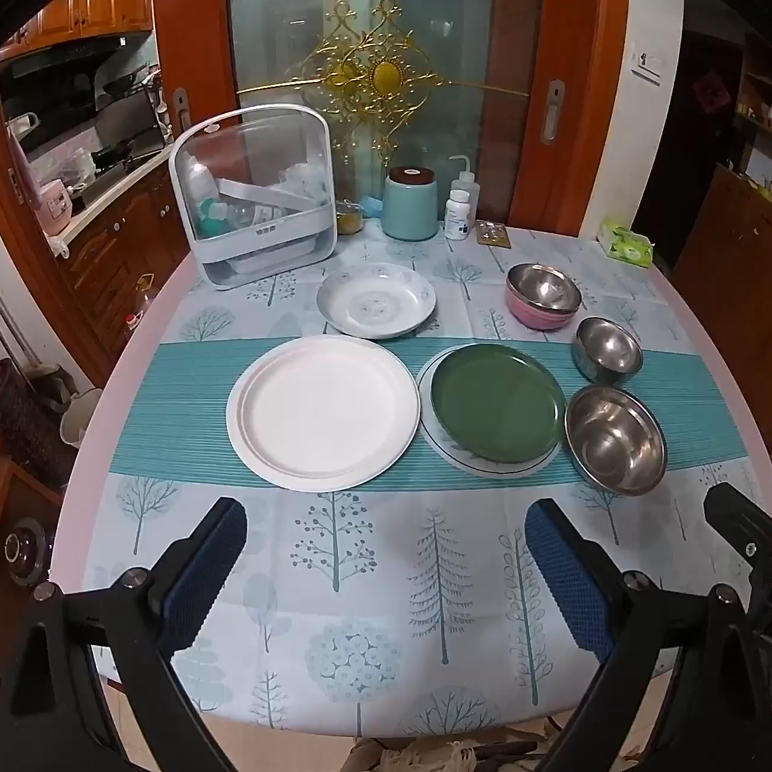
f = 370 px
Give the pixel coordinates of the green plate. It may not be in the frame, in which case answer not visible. x=497, y=402
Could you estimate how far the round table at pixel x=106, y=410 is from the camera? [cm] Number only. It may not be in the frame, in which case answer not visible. 43.5
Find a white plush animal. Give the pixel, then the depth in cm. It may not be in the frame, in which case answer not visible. not visible
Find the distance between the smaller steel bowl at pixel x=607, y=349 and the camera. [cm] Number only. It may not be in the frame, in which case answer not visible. 46.6
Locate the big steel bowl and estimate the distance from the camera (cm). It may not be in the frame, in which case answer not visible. x=616, y=438, 40.8 cm
